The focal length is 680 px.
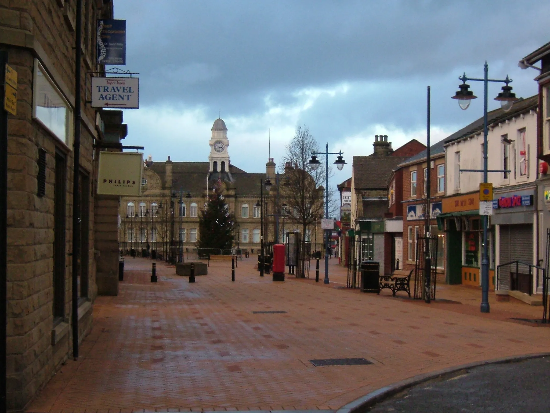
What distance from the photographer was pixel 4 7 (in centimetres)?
736

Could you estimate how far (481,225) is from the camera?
30062mm

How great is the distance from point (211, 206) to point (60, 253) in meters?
69.1

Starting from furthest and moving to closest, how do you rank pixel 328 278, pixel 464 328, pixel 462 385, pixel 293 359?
pixel 328 278
pixel 464 328
pixel 293 359
pixel 462 385

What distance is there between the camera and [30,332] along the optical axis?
7543 mm

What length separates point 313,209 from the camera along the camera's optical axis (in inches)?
1791

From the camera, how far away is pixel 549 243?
21.4 metres

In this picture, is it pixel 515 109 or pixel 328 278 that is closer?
pixel 515 109

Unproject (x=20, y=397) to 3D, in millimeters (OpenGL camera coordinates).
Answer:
(-2691, -2019, -7133)

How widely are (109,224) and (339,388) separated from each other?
1719 cm

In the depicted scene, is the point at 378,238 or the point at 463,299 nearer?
the point at 463,299

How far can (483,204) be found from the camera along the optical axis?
19.0 m

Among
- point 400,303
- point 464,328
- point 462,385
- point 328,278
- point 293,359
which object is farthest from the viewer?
point 328,278

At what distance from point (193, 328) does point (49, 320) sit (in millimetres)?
6333

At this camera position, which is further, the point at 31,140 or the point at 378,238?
the point at 378,238

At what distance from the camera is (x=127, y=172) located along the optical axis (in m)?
13.7

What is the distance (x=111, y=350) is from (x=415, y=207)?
1166 inches

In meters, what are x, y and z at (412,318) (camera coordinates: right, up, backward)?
(3.45, -2.81, -16.98)

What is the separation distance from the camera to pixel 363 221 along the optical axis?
49.7 meters

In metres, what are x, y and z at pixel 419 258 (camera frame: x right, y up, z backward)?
(6.93, -2.48, -32.28)

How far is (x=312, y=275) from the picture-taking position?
42.8 metres

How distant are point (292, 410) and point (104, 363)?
13.0ft

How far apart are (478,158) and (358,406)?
24.2m
